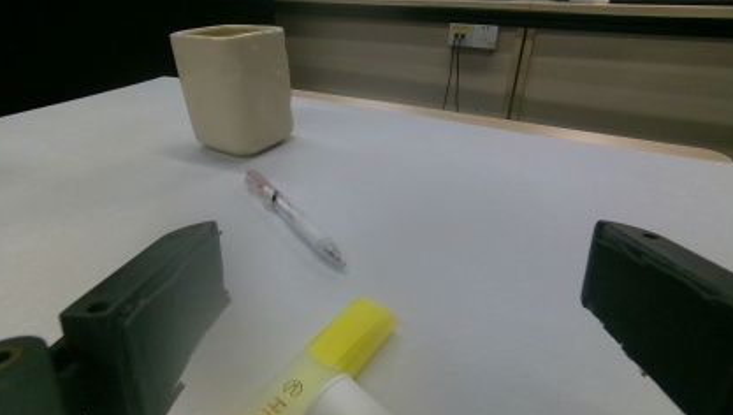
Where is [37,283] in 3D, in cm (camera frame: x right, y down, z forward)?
(-18.7, 4.4, 21.6)

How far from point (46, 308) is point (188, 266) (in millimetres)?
186

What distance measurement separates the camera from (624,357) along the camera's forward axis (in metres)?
0.17

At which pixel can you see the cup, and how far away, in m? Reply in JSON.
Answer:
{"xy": [231, 85], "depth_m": 0.327}

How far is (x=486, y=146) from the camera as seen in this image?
38.6cm

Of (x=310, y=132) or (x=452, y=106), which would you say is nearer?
(x=310, y=132)

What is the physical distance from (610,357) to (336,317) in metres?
0.13

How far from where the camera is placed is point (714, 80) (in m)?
1.20

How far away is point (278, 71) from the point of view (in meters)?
0.36

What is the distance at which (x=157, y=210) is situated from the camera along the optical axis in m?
0.28

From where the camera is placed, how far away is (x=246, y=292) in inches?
8.29

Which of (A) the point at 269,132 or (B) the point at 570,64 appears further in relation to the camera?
(B) the point at 570,64

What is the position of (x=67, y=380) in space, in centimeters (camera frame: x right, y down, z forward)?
(-4.4, 2.5, 5.6)

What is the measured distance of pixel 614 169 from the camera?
0.34m

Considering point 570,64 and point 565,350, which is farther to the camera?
point 570,64

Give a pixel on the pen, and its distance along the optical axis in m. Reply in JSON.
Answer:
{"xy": [294, 217], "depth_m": 0.265}

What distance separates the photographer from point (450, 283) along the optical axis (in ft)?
0.71

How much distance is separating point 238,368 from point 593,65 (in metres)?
1.53

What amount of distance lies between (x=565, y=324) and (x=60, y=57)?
100.1cm
